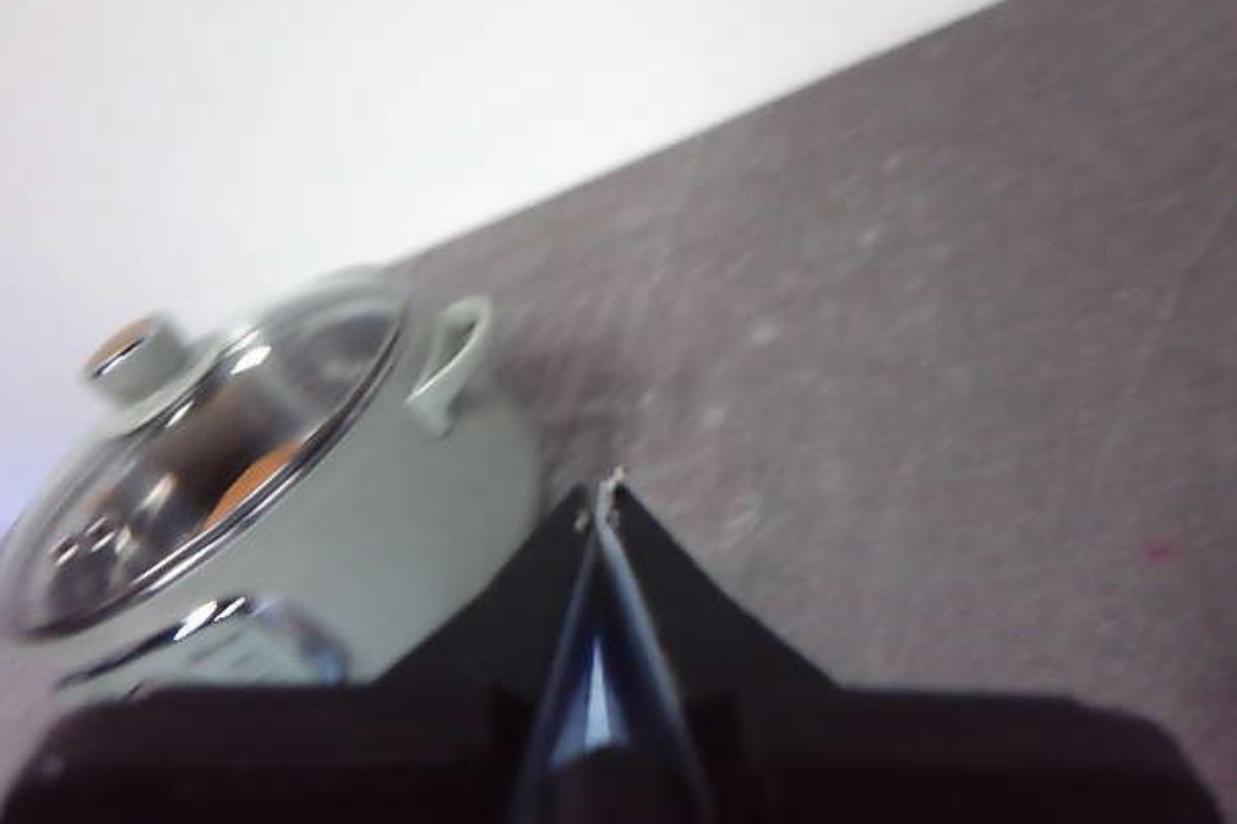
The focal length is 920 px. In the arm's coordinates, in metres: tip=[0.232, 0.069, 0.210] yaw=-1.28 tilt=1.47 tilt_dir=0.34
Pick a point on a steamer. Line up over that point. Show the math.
Steamer: at (315, 520)
Going straight down, the gripper lands: below the image
Error right in the image ≈ -0.167 m
Error up in the image ≈ 0.181 m
Image right, in the arm's axes = (cos(yaw), sin(yaw)) = (cos(-1.28), sin(-1.28)) = (0.287, -0.958)
Image up, in the arm's axes = (-sin(yaw), cos(yaw)) = (0.958, 0.287)
Move = error right × image right + error up × image up = -0.167 × (0.287, -0.958) + 0.181 × (0.958, 0.287) = (0.125, 0.212) m
Target = tip + move = (0.232, 0.069) + (0.125, 0.212) = (0.357, 0.281) m
Length of the move = √(0.125² + 0.212²) = 0.246 m
Lined up before moving (within 0.02 m)? 0.246 ≥ 0.02, so no
